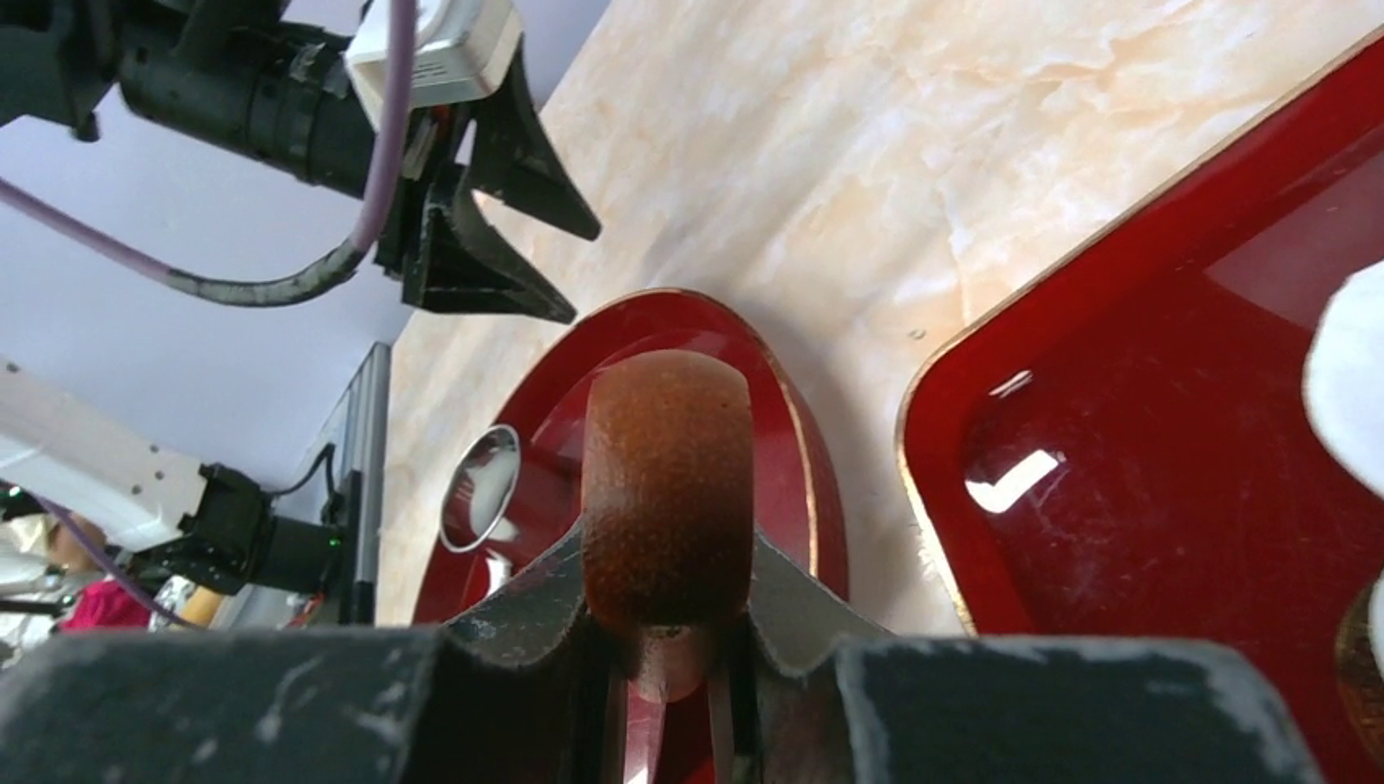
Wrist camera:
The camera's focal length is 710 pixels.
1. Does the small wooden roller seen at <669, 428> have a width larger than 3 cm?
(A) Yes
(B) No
B
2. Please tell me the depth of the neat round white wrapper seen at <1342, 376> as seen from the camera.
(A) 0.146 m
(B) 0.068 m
A
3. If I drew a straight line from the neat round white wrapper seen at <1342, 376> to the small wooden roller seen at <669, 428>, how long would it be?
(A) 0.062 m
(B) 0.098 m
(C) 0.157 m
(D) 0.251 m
C
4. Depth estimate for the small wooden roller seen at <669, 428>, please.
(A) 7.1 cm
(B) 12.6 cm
A
